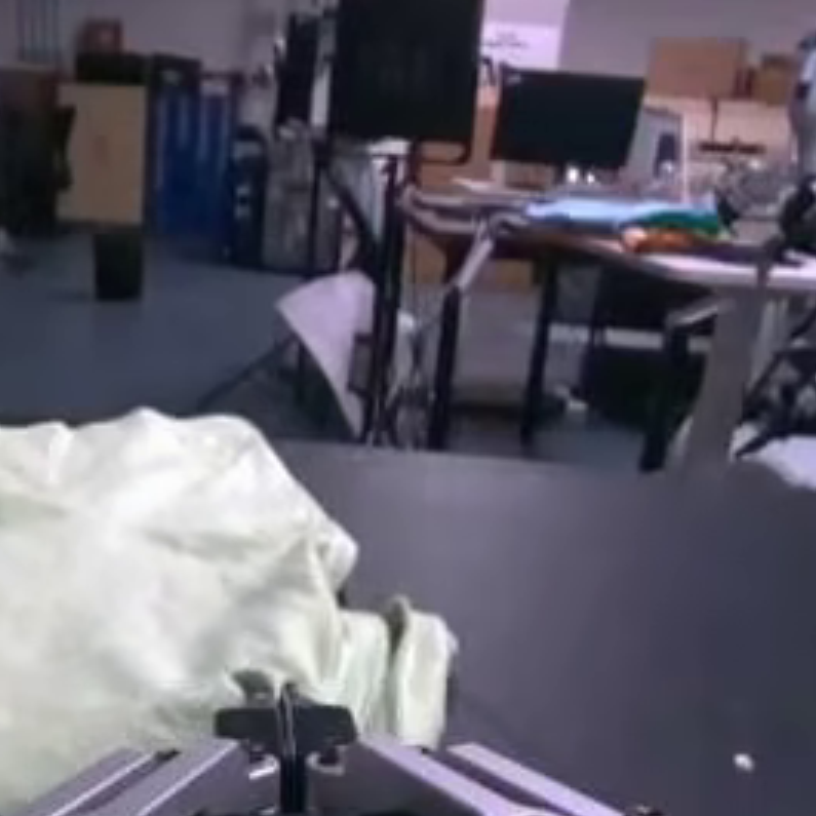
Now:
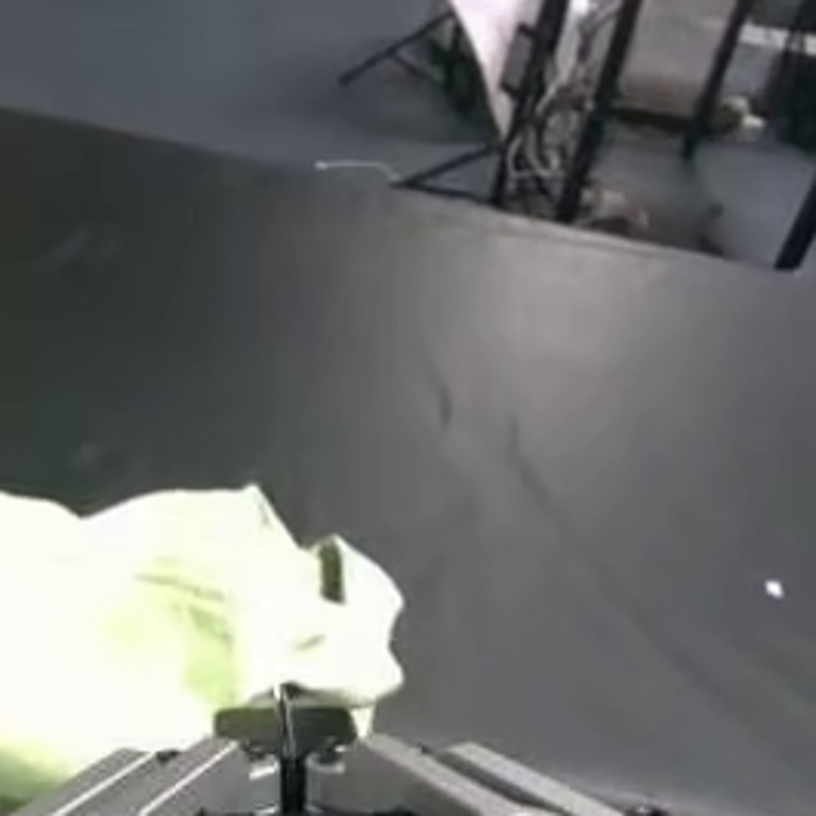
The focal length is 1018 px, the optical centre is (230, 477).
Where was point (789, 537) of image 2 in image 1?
[727, 708]
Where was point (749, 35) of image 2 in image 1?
[557, 334]
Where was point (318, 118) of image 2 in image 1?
hidden
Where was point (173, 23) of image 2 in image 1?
[38, 368]
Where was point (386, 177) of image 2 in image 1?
hidden
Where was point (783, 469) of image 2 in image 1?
[700, 643]
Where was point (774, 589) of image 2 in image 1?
[729, 763]
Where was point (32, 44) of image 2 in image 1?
out of view
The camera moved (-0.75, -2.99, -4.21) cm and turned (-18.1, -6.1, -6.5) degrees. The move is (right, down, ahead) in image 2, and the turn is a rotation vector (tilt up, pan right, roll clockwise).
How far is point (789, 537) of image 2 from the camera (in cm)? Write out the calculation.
Same point in image 1: (727, 708)
Lens distortion: small
With the camera's turn undone = (727, 708) rotated by (18.1, 6.1, 6.5) degrees = (839, 449)
Shift in y = 449 - 537 = -88 px
Pixels from centre = 449 - 477 = -28 px
Depth = (focal length * move down - pixels from centre * move ahead) / shift = (1018 * (-2.99) - (-28) * (-4.21)) / (-88) = (-3043.82 - 117.88) / (-88) = -3161.7 / (-88) = 35.9 cm
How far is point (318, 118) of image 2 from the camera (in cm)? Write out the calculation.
Same point in image 1: hidden, so can't triangulate
Estimated depth ≈ 298.3 cm
